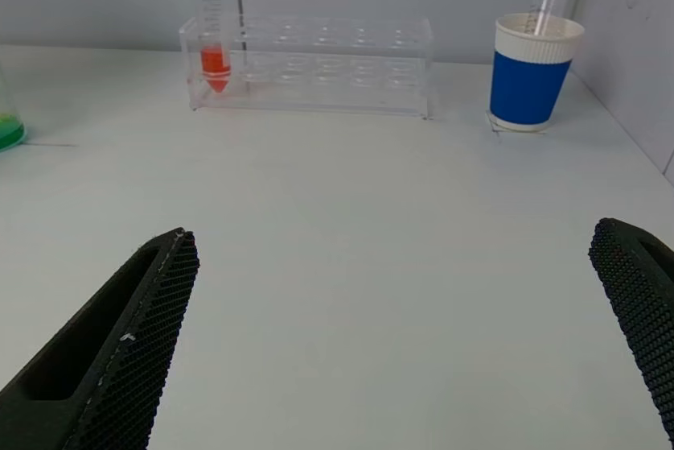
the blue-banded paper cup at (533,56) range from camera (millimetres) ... 452
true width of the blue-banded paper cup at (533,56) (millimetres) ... 64
